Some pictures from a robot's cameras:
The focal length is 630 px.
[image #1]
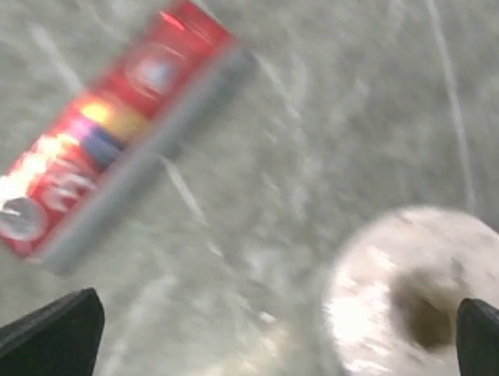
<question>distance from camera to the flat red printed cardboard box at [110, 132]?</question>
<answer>403 mm</answer>
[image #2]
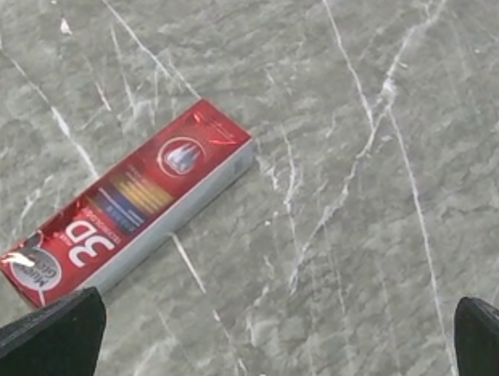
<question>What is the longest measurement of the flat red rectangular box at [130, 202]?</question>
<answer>196 mm</answer>
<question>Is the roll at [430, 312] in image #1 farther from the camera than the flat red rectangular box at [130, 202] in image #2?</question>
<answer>No</answer>
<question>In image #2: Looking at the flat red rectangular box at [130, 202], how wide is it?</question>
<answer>64 mm</answer>
